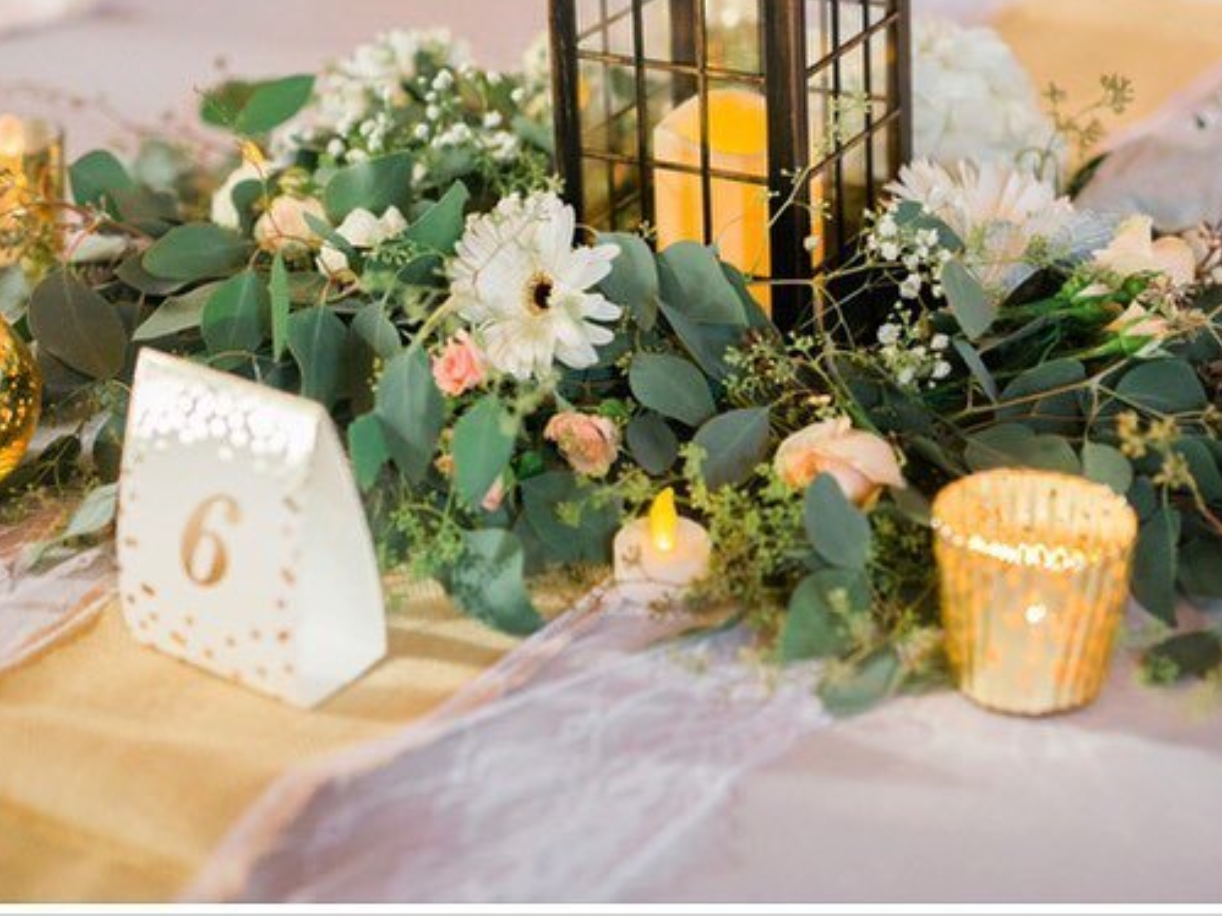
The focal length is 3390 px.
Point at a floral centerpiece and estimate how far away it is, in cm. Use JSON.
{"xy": [748, 415], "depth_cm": 122.9}
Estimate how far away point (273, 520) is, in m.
1.158
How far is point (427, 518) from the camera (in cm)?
123.7
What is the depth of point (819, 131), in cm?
130.5
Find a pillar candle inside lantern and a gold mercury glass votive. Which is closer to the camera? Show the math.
Pillar candle inside lantern: pixel (723, 189), depth ~ 132.0 cm
Gold mercury glass votive: pixel (1032, 586), depth ~ 112.3 cm
Depths: 112.3 < 132.0
Closer to the camera: gold mercury glass votive
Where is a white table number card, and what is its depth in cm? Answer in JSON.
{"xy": [243, 535], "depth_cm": 116.5}
